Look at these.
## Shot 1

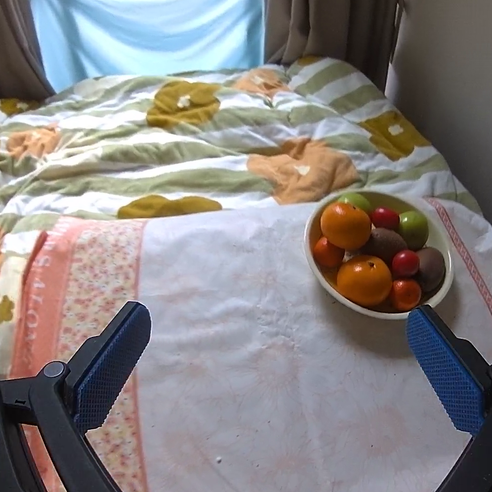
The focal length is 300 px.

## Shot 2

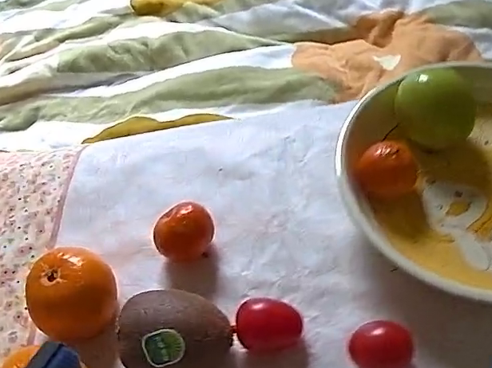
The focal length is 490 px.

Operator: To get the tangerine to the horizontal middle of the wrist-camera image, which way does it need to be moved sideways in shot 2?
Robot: right
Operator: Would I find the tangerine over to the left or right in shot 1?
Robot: right
